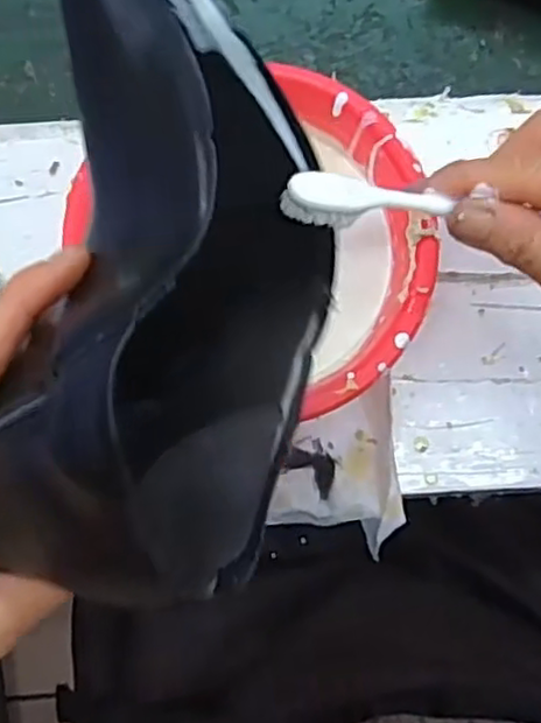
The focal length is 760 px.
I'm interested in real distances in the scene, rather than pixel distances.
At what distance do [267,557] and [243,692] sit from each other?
9.3 centimetres

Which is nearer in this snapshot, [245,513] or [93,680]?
[245,513]

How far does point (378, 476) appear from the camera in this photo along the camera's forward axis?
1.492ft

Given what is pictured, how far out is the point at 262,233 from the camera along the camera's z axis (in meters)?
0.289

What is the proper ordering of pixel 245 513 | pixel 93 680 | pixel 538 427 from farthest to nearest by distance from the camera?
pixel 93 680 → pixel 538 427 → pixel 245 513

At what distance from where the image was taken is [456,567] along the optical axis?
507 millimetres

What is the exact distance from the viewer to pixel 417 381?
1.513 ft

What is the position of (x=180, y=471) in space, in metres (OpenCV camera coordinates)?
(-0.032, 0.037, 0.274)

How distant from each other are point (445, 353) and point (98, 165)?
28.1 cm

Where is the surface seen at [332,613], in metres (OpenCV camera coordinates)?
(0.038, 0.150, 0.493)

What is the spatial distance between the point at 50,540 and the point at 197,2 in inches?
7.78

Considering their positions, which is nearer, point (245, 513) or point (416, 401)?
point (245, 513)

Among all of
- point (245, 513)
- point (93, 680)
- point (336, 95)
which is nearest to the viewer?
point (245, 513)

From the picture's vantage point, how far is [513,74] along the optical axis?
50.9 centimetres

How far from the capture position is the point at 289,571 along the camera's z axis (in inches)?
20.80

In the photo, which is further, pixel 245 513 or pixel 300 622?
pixel 300 622

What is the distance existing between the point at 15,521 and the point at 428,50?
420 millimetres

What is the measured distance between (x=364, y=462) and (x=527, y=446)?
96 mm

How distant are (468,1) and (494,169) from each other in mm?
312

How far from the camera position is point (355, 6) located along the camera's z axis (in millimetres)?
516

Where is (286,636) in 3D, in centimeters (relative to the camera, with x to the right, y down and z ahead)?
(0.9, 16.3, 49.2)

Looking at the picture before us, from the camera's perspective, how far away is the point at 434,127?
1.547 feet

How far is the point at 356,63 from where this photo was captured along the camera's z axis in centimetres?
51.1
